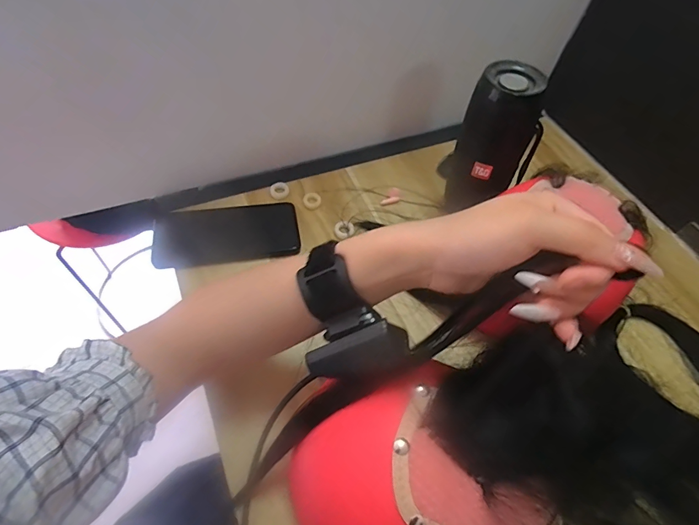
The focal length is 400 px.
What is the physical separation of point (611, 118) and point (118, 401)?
649 mm

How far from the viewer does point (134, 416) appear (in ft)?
0.842

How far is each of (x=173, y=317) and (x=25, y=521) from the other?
146 mm

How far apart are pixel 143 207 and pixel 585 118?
605mm

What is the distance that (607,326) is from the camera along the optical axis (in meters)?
0.435

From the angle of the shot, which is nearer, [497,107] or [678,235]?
[497,107]

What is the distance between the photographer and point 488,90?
39.0cm

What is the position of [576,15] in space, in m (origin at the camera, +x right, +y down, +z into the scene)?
(0.300, -0.326, 0.535)

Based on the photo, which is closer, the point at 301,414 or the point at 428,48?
the point at 301,414

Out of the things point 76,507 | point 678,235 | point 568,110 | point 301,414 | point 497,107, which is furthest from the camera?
point 568,110

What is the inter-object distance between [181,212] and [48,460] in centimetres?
33.6

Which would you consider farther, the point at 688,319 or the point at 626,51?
the point at 626,51

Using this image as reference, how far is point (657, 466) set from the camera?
0.352 meters

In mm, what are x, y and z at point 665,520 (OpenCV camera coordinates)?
(256, 210, 329)

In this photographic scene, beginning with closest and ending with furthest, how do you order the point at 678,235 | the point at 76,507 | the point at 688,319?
the point at 76,507, the point at 688,319, the point at 678,235

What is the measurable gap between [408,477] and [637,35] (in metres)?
0.591

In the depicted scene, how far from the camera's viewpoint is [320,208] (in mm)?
508

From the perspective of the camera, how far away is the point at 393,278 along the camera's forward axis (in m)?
0.262

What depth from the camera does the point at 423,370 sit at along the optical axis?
28.0cm

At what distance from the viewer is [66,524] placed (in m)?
0.203

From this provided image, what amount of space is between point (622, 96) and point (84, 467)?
0.684 metres

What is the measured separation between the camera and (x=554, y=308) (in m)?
0.223

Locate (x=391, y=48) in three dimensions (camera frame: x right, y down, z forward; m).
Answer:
(0.048, -0.246, 0.465)
